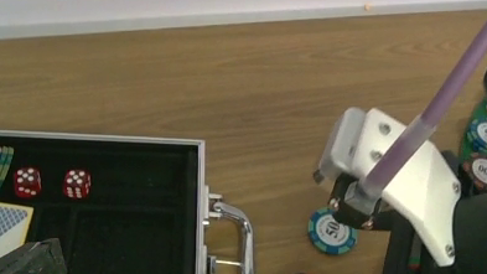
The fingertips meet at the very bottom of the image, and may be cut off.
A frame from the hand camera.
My fingers vs the case @ (201, 251): how far apart, left to right? -> 0.056 metres left
Suppose you drive the end effector forward by 0.078 metres. Would you still come up short of the case @ (201, 251)? -> Yes
